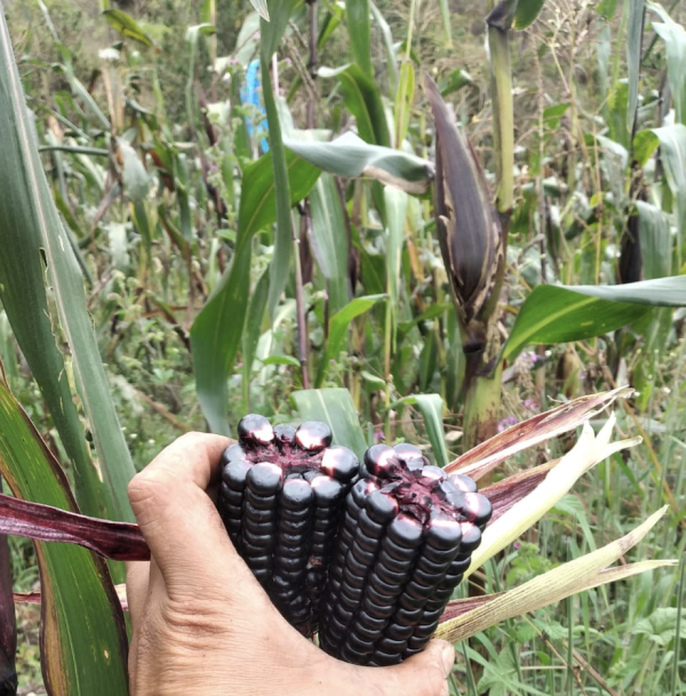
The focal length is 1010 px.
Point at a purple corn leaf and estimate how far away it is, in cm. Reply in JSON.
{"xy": [533, 432], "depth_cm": 51.2}
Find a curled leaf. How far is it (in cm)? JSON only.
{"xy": [548, 586], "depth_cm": 47.5}
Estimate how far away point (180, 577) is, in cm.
39.2
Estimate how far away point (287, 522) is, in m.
0.406
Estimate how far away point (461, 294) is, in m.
0.724
